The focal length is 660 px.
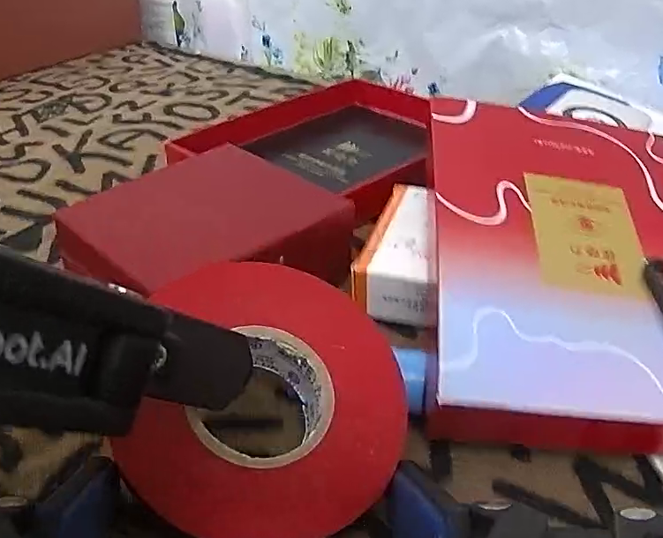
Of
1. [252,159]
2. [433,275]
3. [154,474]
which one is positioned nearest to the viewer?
[154,474]

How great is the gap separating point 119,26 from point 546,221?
489 millimetres

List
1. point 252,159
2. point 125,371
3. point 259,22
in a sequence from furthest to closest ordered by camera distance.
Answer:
1. point 259,22
2. point 252,159
3. point 125,371

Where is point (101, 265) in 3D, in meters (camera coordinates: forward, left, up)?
(0.196, 0.071, 0.002)

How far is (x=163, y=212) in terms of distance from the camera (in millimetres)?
213

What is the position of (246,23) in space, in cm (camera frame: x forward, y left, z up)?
(51.8, 6.6, 20.5)

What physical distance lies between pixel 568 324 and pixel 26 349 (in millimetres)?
145

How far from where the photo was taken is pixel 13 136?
1.222ft

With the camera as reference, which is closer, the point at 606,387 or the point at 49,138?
the point at 606,387

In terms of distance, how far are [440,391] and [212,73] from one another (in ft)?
1.22

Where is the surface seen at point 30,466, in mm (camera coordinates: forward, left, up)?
(160, 82, -53)

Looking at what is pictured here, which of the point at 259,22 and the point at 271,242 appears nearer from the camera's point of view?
the point at 271,242

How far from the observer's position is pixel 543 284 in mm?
181

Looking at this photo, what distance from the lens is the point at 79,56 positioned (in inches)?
21.14

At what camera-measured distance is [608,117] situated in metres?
0.29

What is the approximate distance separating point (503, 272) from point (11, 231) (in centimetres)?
21.1

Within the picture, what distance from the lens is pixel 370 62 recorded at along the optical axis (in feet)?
1.48

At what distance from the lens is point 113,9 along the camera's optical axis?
544 mm

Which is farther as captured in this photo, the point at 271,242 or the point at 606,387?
the point at 271,242

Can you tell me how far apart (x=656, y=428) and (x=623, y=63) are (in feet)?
0.79

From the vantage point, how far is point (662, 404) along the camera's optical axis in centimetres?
15.5

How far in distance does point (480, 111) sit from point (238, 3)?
0.34m

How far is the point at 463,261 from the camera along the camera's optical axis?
186mm
